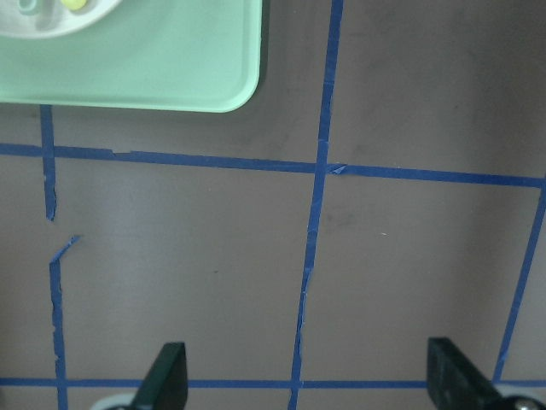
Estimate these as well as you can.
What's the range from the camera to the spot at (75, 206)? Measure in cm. ~35.9 centimetres
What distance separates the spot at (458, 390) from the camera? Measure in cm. ~12.0 centimetres
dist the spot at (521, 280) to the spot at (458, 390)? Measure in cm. ~37.5 centimetres
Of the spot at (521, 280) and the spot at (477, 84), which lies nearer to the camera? the spot at (477, 84)
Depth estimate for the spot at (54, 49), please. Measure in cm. ~32.2 centimetres
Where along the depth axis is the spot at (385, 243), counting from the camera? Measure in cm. ~40.0 centimetres
